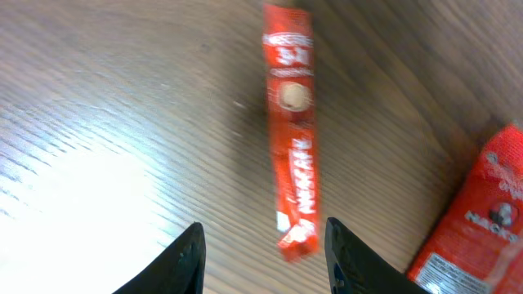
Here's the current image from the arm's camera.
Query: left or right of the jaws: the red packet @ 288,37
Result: Right
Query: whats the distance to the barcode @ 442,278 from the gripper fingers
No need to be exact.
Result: 17cm
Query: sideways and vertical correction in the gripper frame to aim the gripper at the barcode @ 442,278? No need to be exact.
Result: Right by 13cm and down by 9cm
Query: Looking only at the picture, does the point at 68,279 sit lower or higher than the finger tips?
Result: Lower
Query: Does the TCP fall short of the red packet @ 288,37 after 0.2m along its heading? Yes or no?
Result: No
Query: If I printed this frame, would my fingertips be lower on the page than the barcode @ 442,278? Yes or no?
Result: No
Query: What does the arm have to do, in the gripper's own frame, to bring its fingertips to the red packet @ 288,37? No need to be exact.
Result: Right by 2cm, up by 7cm and forward by 8cm
